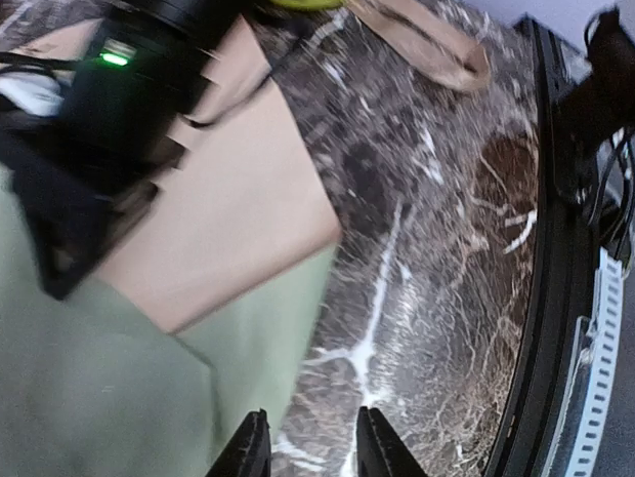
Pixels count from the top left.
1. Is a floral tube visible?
No.
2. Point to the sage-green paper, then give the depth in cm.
<110, 381>, 15.4 cm
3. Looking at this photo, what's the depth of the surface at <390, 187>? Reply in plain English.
The photo places the surface at <390, 187> at a depth of 21.4 cm.
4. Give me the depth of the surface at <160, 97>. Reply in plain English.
The distance from the camera to the surface at <160, 97> is 11.7 cm.
